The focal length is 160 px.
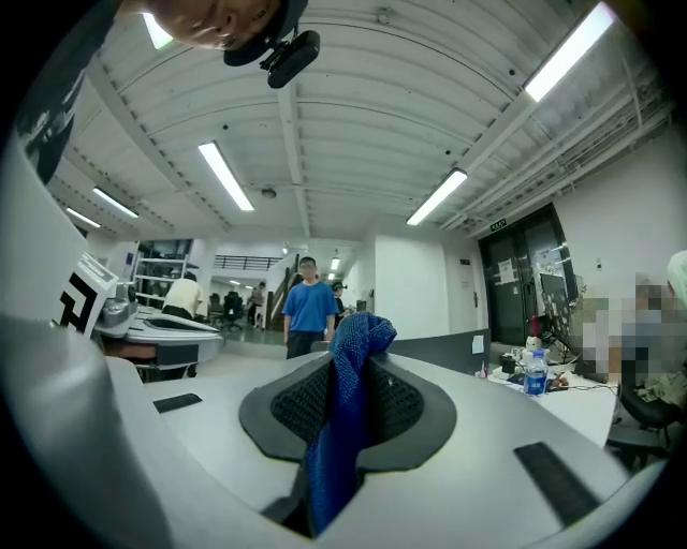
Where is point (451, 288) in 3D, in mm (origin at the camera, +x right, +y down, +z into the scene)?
(1959, 355, 2878)

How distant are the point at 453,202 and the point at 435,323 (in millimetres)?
2149

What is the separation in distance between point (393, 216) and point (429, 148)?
1.469 m

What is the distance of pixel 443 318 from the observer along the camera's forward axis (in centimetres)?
265.0

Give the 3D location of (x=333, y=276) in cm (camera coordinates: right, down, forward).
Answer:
(-50.3, 14.0, 440.4)

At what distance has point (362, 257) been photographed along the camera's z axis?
11.475 ft

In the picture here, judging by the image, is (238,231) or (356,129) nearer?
(356,129)

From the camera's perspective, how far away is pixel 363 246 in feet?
11.341

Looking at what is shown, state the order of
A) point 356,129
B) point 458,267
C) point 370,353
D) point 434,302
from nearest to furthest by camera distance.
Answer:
point 370,353 < point 356,129 < point 434,302 < point 458,267

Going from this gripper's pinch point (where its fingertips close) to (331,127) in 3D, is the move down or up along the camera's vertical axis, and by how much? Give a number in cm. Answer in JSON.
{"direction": "up", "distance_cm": 153.6}

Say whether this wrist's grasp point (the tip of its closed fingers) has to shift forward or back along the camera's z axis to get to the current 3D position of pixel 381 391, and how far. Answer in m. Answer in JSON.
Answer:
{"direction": "back", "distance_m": 0.030}

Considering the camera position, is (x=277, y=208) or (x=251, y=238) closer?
(x=277, y=208)

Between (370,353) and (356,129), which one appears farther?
(356,129)

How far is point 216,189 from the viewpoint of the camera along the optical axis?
2.038 metres

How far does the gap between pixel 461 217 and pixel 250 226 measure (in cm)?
435.1

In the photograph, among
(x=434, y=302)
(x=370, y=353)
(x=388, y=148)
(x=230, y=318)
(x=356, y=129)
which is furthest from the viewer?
(x=230, y=318)

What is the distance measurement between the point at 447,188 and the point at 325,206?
194.2cm

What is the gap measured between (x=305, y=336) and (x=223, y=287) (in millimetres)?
3923

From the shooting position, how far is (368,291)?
285.4 cm

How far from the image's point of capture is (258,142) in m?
1.410

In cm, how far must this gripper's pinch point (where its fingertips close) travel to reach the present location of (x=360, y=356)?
2.2

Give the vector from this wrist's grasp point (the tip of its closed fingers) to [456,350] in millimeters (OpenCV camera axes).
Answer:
(434, 269, 444)

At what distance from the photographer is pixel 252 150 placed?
4.944ft

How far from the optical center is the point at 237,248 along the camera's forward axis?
380.2 centimetres

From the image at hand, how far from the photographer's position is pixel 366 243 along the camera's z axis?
10.675 feet

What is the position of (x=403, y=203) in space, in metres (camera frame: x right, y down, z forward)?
(0.882, -1.168, 2.589)

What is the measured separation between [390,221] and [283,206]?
197.1 centimetres
